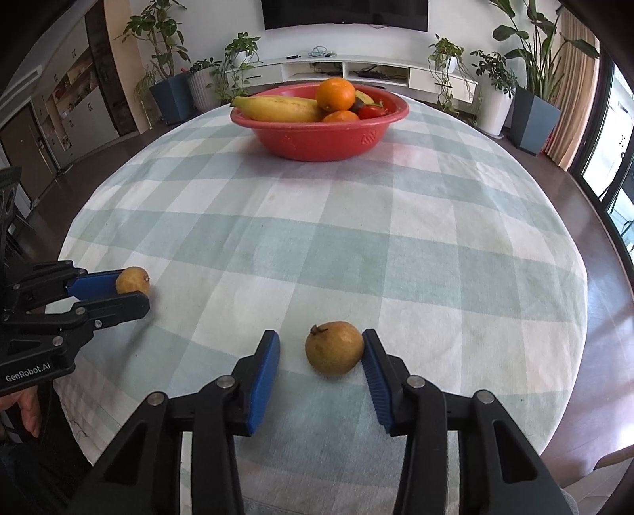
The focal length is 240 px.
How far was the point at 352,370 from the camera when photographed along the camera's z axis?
11.8 centimetres

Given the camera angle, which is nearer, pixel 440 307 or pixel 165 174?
pixel 440 307

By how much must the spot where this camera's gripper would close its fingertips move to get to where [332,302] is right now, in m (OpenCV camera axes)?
(0.008, -0.021, 0.012)

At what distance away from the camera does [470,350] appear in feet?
0.383

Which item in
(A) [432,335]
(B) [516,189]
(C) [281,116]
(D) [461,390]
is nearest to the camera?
(D) [461,390]

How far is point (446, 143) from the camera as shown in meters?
0.258

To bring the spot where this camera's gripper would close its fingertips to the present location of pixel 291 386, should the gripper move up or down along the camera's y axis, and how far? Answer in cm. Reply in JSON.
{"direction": "down", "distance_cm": 2.1}

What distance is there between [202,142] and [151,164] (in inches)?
3.36

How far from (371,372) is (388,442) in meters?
0.042

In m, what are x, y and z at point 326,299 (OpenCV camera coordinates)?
(0.005, 0.014, 0.143)

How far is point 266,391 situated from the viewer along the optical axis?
8.6cm

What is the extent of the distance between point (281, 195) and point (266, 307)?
10.5 cm

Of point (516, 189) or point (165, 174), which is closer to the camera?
point (516, 189)

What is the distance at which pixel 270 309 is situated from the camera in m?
0.141

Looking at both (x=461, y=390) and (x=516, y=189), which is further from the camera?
(x=516, y=189)

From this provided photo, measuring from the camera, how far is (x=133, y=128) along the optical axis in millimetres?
1955

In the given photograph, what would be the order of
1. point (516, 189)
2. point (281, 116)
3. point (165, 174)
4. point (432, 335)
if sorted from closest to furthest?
point (432, 335)
point (281, 116)
point (516, 189)
point (165, 174)

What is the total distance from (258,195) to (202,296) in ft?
0.338

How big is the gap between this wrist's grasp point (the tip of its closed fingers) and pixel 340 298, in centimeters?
2.9

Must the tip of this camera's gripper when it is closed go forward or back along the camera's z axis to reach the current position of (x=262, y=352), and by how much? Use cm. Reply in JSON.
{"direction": "back", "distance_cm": 3.0}

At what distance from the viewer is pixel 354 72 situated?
4.831ft

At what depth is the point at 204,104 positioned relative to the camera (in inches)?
65.39

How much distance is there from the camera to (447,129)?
0.950 feet

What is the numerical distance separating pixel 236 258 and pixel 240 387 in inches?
4.18

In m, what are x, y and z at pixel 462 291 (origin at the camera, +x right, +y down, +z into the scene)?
(0.094, 0.011, 0.138)

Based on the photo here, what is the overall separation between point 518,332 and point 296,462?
155 mm

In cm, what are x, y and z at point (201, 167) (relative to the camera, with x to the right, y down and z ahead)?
(-13.9, -12.9, 24.7)
